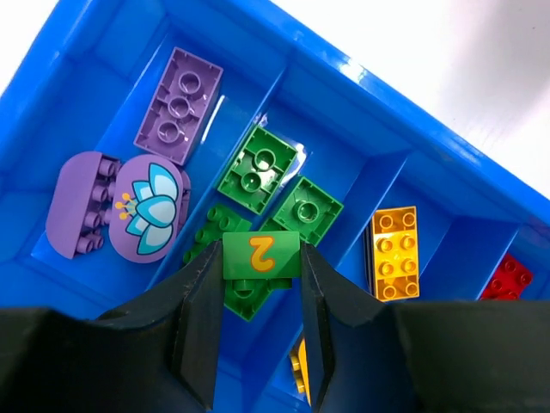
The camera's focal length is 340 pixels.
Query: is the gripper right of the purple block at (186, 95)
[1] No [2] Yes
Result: [2] Yes
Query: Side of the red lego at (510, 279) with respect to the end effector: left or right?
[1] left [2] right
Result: [2] right
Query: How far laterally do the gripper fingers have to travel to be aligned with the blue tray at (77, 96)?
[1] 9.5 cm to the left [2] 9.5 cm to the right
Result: [1] 9.5 cm to the left
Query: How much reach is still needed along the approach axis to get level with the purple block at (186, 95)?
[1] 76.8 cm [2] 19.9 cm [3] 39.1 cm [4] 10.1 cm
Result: [4] 10.1 cm
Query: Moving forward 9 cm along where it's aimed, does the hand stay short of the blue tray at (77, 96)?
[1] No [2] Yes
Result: [1] No
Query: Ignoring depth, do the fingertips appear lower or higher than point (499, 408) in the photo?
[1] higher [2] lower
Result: [1] higher
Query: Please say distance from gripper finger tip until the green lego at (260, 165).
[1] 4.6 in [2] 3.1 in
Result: [2] 3.1 in
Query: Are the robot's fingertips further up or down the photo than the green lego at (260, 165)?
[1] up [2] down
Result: [2] down
